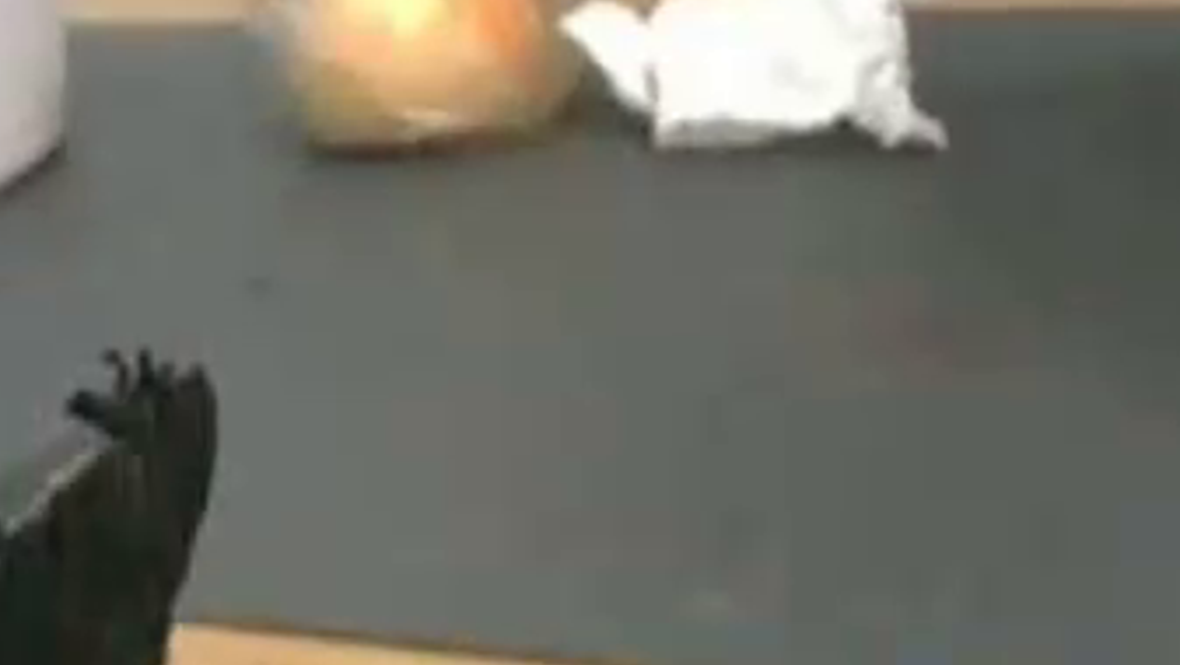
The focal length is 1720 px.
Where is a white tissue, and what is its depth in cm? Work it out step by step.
Location: (789, 54)
Edges: (568, 33), (905, 33)
Size in the image = 905 - 568 = 337 px
Real size: about 9.9 cm
Distance = focal length * real size / size in the image = 1720 * 9.9 / 337 = 50.5 cm
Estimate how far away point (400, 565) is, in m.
0.294
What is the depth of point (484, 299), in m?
0.401
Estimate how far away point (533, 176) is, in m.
0.479
